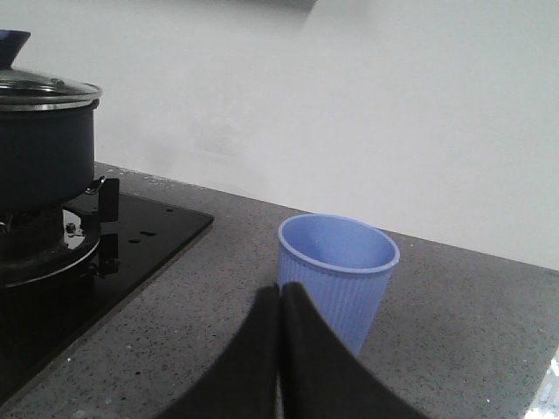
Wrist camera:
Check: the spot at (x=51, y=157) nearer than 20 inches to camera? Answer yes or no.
Yes.
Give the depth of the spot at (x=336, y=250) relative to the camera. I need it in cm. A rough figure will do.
Roughly 32 centimeters from the viewpoint.
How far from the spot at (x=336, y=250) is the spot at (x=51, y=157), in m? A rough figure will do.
Around 0.24 meters, point to point.
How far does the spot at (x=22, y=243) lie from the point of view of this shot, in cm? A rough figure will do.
About 36 centimeters from the camera.
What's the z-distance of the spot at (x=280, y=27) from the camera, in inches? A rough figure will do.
It's 21 inches away.
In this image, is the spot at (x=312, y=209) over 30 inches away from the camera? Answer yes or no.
No.
